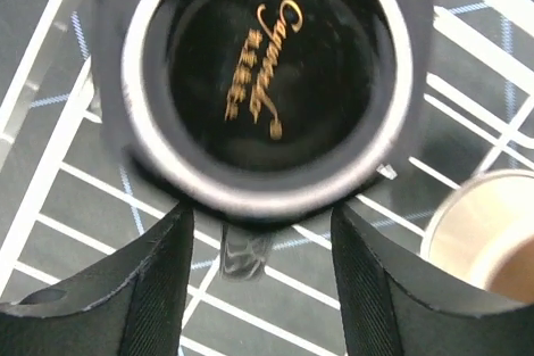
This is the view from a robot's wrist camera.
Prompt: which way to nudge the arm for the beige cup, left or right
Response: Right.

